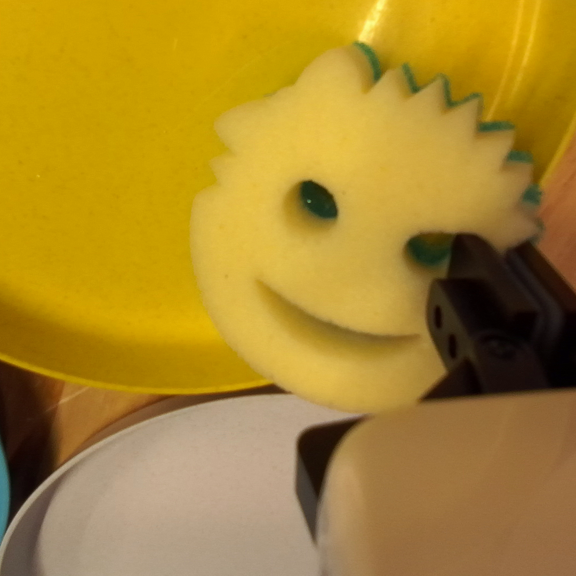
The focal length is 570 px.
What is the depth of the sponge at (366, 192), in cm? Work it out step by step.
Actual span ≈ 9.8 cm
Endpoints: (250, 366), (444, 77)
Span in the image = √((444 - 250)² + (366 - 77)²) = 348 px
Distance = focal length × actual span / span in the image = 570 × 9.8 / 348 = 16.1 cm
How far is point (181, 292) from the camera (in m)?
0.218
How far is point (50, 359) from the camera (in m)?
0.205
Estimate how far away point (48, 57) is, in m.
0.172
